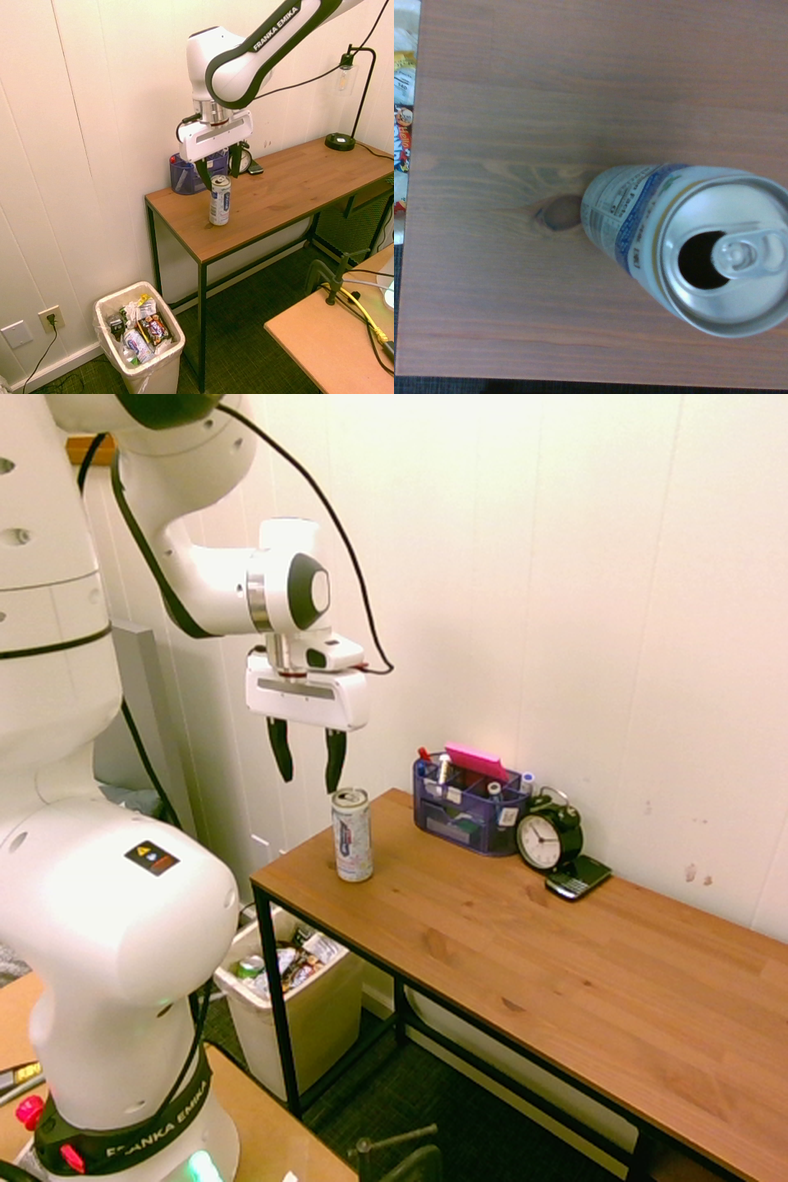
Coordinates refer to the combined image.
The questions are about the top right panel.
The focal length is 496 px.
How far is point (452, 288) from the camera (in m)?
0.30
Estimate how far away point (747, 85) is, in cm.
31.0
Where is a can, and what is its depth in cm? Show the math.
Location: (702, 250)
Opposite edges: (690, 166), (690, 323)
Apparent size = 323 - 166 = 157 px
True size ≈ 5.8 cm
Distance from the camera = focal length × true size / apparent size = 496 × 5.8 / 157 = 18.3 cm
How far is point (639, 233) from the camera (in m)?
0.19
